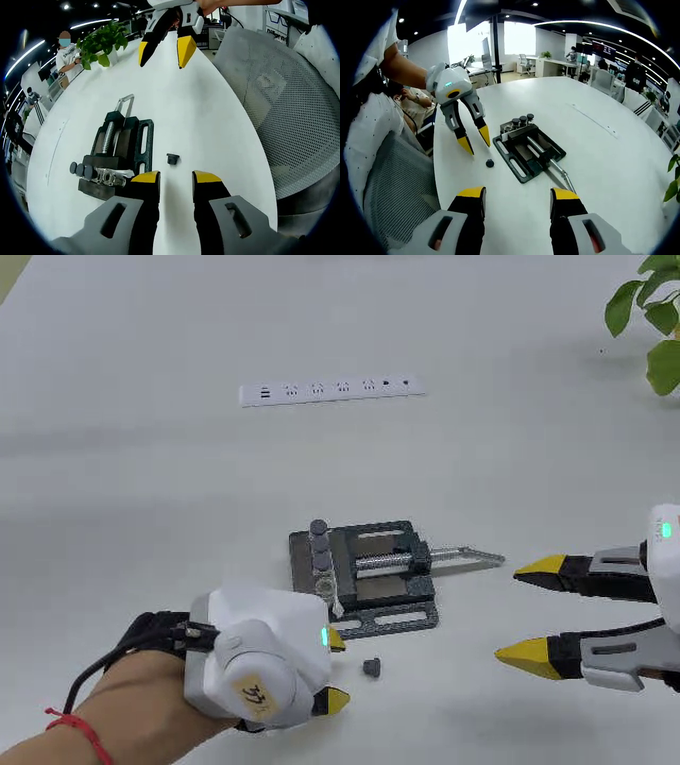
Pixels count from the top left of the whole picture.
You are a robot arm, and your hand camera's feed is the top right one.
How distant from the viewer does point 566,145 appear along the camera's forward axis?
288mm

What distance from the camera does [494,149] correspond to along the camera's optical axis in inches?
11.19

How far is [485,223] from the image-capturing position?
0.493ft

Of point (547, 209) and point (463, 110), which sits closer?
point (547, 209)

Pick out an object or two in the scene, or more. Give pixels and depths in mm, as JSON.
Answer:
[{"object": "vise", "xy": [526, 146], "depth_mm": 258}]

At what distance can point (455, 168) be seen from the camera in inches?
9.36

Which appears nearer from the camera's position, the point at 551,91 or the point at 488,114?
the point at 488,114

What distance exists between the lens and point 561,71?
352.2cm

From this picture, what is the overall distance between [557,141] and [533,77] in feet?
13.224

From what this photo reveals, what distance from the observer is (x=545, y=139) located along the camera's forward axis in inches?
10.63

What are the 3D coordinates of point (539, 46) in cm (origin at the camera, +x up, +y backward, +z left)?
(401.1, -391.5, -110.0)

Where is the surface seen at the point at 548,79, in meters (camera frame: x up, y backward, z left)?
(0.447, -0.813, -0.270)

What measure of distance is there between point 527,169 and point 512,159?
0.149 ft

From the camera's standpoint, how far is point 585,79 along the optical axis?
3.168 m

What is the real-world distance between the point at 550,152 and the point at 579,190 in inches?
4.32

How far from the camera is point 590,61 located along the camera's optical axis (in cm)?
307.4

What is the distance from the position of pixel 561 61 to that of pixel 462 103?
412.5 centimetres

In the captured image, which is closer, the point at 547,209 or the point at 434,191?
the point at 547,209
